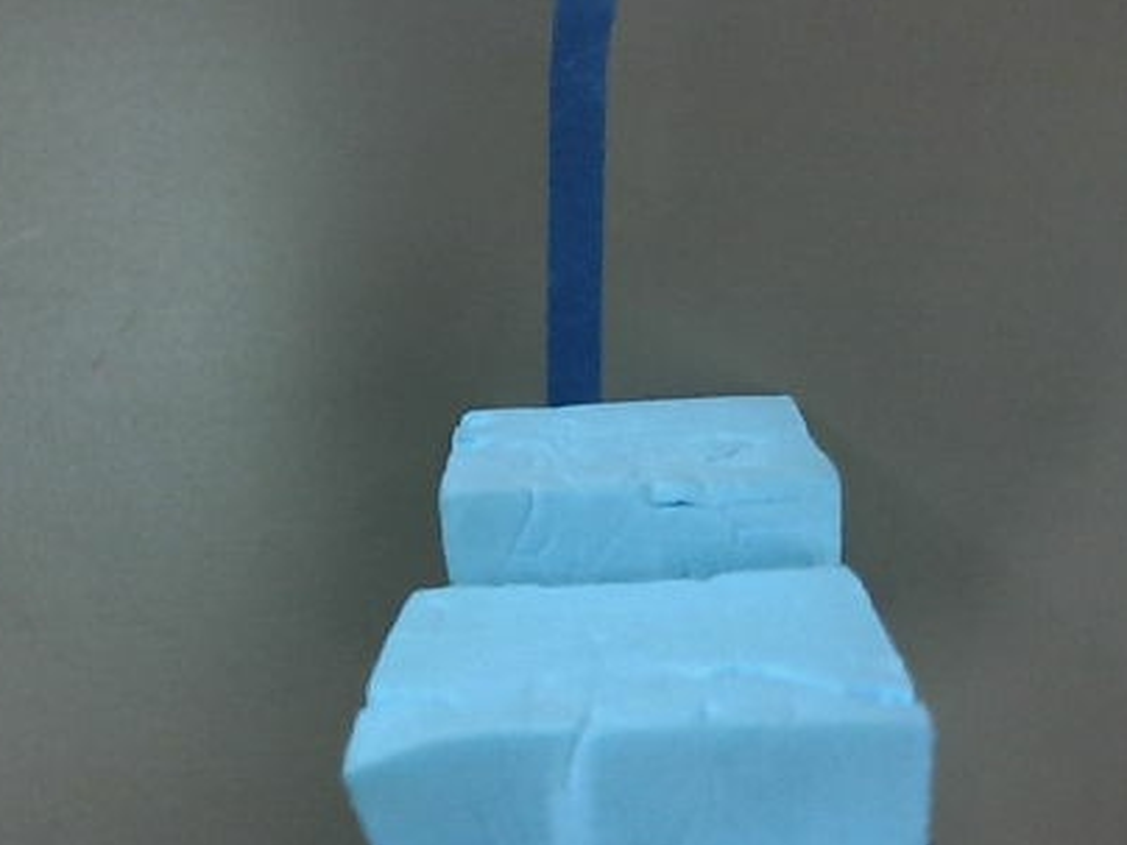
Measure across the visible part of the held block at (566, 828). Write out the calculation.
Real span ≈ 5.6 cm
Endpoints: (366, 828), (924, 828)
Apparent span = 924 − 366 = 558 px
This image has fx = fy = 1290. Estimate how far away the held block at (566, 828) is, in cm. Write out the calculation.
Depth = focal length × real span ÷ apparent span = 1290 × 5.6 ÷ 558 = 12.9 cm
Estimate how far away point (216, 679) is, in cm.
25.8
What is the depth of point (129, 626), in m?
0.257
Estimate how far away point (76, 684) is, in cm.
26.0
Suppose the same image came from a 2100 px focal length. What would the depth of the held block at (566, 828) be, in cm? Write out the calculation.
Depth = focal length × real span ÷ apparent span = 2100 × 5.6 ÷ 558 = 21.1 cm
